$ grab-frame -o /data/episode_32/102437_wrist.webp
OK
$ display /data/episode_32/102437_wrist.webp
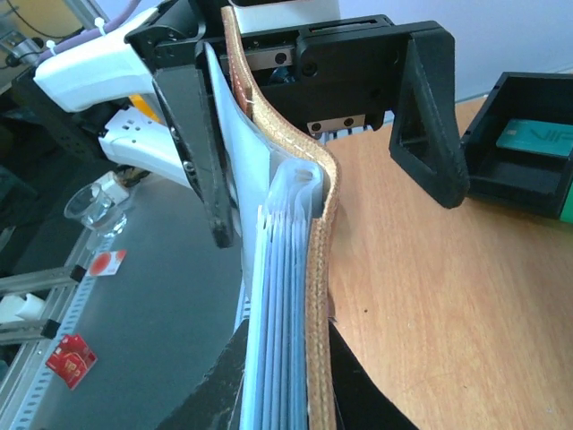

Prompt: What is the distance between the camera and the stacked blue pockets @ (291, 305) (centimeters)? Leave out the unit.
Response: 6.3

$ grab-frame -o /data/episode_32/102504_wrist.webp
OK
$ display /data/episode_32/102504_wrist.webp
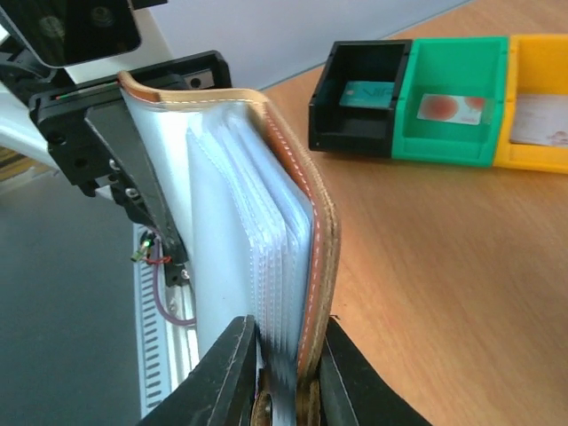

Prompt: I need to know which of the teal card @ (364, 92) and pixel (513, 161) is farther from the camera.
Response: teal card @ (364, 92)

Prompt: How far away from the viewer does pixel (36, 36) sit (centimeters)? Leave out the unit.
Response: 13.1

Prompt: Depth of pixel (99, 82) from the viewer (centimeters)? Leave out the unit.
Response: 17.4

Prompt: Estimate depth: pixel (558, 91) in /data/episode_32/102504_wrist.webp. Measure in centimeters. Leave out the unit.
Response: 47.0

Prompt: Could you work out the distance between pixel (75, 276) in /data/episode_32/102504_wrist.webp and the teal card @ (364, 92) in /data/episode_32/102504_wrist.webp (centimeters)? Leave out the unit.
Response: 54.6

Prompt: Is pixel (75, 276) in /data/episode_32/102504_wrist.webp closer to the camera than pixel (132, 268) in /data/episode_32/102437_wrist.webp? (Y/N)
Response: Y

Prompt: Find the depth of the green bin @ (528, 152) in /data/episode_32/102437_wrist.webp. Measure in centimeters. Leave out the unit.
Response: 46.4

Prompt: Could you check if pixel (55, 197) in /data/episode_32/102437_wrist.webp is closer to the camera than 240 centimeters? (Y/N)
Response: N

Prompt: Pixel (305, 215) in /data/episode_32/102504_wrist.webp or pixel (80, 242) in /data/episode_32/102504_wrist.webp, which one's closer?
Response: pixel (305, 215) in /data/episode_32/102504_wrist.webp

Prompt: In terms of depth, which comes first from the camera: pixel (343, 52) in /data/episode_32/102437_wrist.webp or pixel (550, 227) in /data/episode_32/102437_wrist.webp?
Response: pixel (343, 52) in /data/episode_32/102437_wrist.webp

